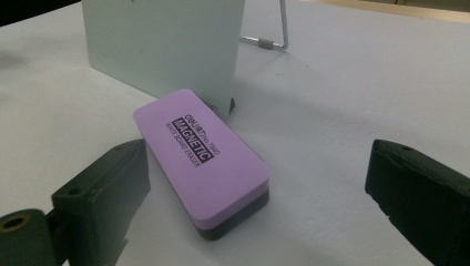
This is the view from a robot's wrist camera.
1. I'm about to grab the purple eraser. How wide is it? [m]
0.049 metres or so.
2. How far are the purple eraser at [216, 171] and the metal stand leg at [262, 42] from each other? [m]
Looks like 0.207 metres.
3. what depth is the metal stand leg at
[m]
Roughly 0.292 metres from the viewpoint.
